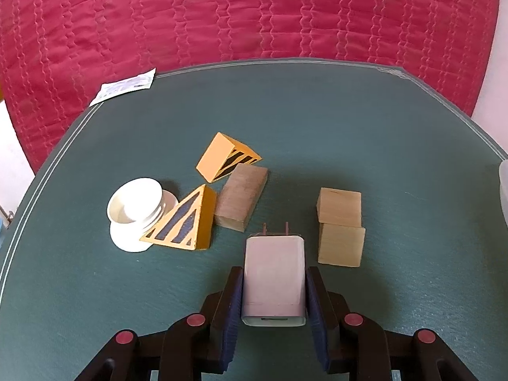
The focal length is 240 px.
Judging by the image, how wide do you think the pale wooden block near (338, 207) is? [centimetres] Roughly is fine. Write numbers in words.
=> Three centimetres
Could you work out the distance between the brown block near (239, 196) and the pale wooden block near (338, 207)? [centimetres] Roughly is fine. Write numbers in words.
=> Seven centimetres
